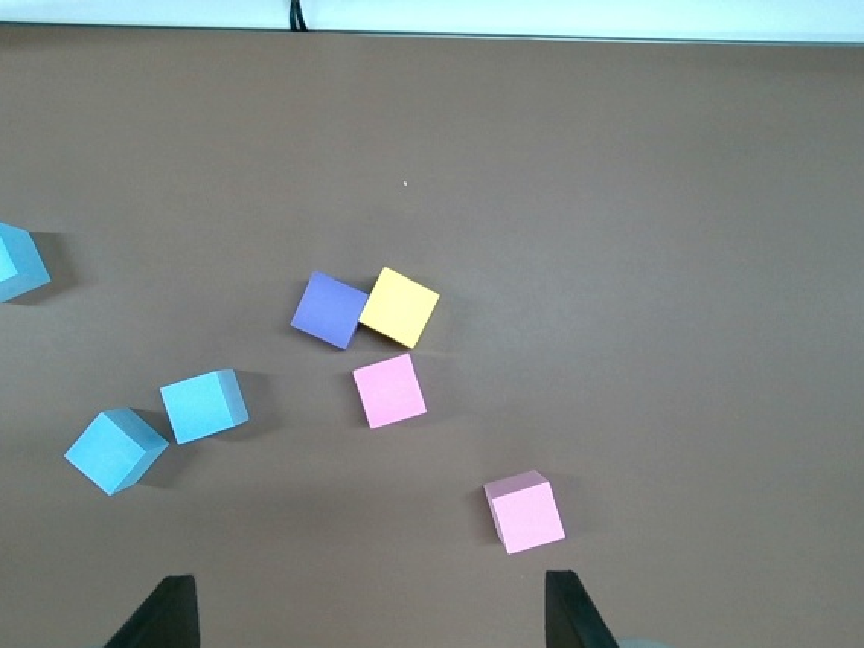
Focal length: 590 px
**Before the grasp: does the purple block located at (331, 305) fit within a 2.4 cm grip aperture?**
no

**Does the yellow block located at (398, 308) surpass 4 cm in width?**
yes

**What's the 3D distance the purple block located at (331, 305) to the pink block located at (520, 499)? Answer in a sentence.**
It comes to 26.9 cm.

